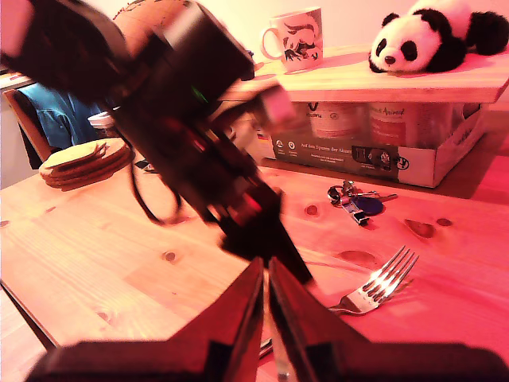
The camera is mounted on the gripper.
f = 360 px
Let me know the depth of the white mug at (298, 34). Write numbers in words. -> five hundred seventy-four millimetres
